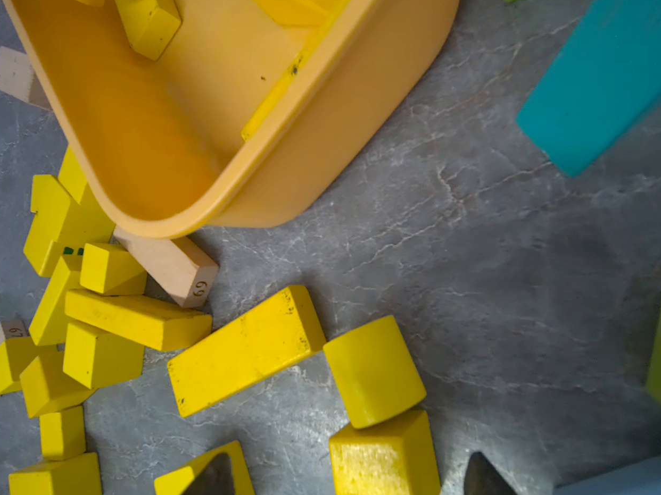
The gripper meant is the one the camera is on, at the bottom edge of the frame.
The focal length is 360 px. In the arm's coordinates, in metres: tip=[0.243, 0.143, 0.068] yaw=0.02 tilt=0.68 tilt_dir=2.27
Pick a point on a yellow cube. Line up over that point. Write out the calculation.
Yellow cube: at (383, 473)
Where the gripper would land: (384, 440)
Offset right in the picture ≈ 0.000 m
Offset up in the picture ≈ -0.010 m
Picture right, in the arm's axes = (cos(yaw), sin(yaw)) = (cos(0.02), sin(0.02)) = (1.000, 0.020)
Picture up, in the arm's axes = (-sin(yaw), cos(yaw)) = (-0.020, 1.000)
Move = offset right × picture right + offset up × picture up = 0.000 × (1.000, 0.020) + (-0.010) × (-0.020, 1.000) = (0.000, -0.010) m
New position = tip + move = (0.243, 0.143) + (0.000, -0.010) = (0.243, 0.133) m
Length of the move = √(0.000² + (-0.010)²) = 0.010 m
Already lined up (within 0.02 m)? 0.010 < 0.02, so yes
